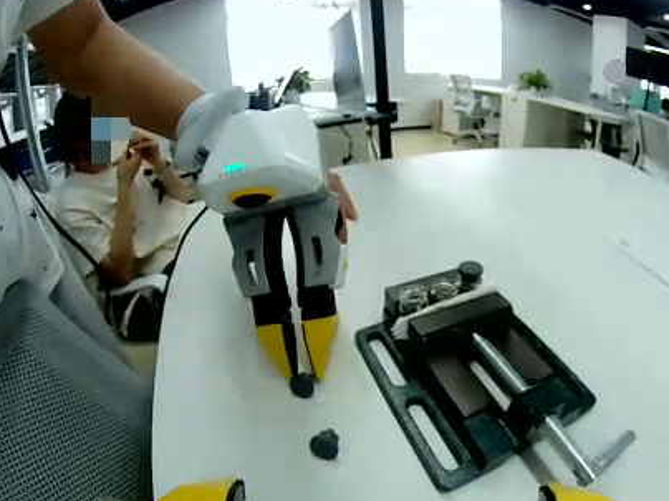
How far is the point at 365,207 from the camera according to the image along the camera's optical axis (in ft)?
1.763

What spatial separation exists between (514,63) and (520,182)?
4.872m

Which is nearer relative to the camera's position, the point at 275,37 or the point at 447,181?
the point at 447,181

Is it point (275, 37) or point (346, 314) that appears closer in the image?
point (346, 314)

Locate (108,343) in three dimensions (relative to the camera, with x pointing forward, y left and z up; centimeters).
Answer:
(31.7, 25.0, -8.5)

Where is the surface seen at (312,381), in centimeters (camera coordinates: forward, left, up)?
(24.5, 1.8, -9.5)

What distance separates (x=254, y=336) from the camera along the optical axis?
12.26 inches

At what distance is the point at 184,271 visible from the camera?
44.2 cm

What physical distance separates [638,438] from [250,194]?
0.314 metres

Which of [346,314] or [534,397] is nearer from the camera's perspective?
[534,397]

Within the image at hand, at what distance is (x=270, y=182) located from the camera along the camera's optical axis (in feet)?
0.645

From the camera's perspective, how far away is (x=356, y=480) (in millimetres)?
180

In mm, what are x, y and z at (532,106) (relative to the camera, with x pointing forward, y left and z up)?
(2975, -1912, 1576)

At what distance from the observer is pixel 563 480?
0.486 feet

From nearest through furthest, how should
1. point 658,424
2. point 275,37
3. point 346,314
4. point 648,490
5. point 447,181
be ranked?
point 648,490, point 658,424, point 346,314, point 447,181, point 275,37

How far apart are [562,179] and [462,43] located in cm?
447.1

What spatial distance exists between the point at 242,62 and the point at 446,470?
14.708 ft

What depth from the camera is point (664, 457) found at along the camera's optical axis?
0.431ft

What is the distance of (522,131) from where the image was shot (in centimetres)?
311.8

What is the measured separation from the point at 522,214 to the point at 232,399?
0.459 meters

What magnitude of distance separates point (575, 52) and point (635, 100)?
7.932 feet

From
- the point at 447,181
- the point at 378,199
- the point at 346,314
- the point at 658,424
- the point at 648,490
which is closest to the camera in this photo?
the point at 648,490

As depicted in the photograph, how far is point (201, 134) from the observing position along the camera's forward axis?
19.8 cm
